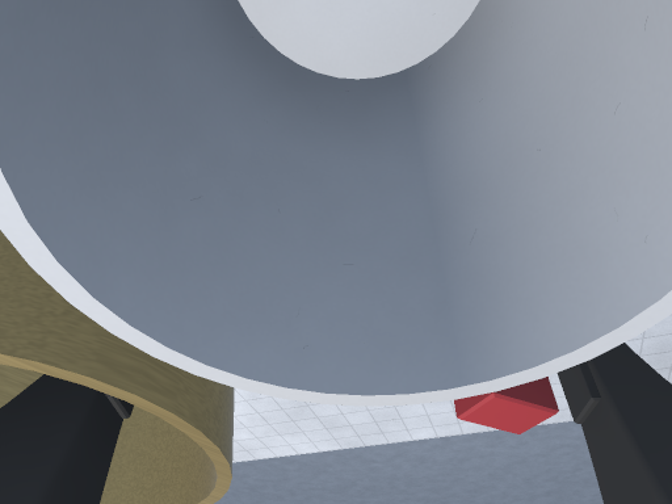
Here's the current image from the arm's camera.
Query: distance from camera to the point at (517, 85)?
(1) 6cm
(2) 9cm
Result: 2
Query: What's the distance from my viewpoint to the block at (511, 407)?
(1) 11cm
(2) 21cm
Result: 2
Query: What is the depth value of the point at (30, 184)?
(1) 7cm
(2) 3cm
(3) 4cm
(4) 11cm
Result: 3
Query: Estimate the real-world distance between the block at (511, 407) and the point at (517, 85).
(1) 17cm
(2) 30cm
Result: 1
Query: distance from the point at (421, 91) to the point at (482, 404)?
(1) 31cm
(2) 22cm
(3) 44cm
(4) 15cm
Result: 4
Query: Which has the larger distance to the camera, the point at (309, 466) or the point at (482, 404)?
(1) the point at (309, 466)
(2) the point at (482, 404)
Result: 1
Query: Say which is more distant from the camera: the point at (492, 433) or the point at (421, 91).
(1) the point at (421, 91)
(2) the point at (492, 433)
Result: 2
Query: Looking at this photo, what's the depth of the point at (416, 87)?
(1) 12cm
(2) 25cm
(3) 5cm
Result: 1
